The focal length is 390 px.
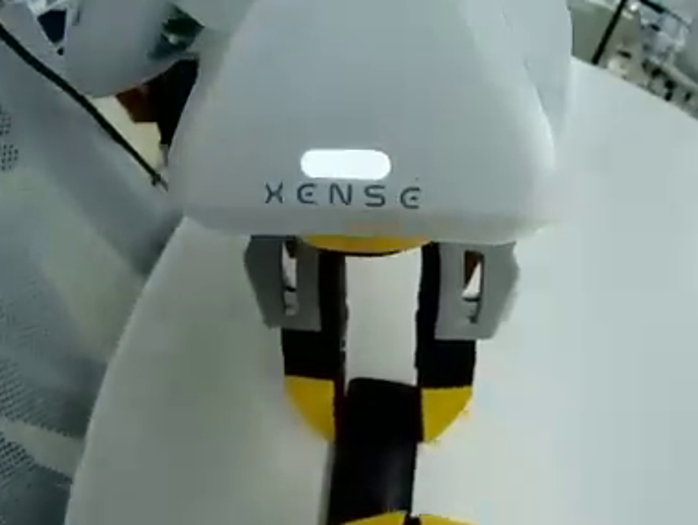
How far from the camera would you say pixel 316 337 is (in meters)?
0.15

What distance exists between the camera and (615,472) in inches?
6.40

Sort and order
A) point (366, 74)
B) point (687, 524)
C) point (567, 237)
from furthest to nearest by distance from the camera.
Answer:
1. point (567, 237)
2. point (687, 524)
3. point (366, 74)

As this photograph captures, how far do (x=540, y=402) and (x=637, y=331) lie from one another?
10.8 cm

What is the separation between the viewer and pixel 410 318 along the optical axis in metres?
0.22

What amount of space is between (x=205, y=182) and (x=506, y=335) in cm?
21.2

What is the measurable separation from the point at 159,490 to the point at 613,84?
78.7cm

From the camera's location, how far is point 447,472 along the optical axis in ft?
0.56

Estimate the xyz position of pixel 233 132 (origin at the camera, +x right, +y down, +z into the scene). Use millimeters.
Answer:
(-14, -16, 44)

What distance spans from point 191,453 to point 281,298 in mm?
108

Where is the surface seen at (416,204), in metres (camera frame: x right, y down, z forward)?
(0.008, -0.007, 0.044)

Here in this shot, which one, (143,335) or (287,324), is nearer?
(287,324)

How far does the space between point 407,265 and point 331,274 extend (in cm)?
11.2

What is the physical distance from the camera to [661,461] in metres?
0.16

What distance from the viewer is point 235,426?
0.18m

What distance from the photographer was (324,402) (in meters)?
0.16

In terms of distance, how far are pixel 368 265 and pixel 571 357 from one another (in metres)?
0.14

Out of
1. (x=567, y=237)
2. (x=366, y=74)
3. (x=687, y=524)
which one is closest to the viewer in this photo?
(x=366, y=74)

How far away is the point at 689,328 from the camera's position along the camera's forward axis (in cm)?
22.3

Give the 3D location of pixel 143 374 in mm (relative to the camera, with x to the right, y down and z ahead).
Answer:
(-122, 59, 198)

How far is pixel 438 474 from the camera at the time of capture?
6.69 inches

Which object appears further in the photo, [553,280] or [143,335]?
[553,280]

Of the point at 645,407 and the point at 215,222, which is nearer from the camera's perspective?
the point at 215,222
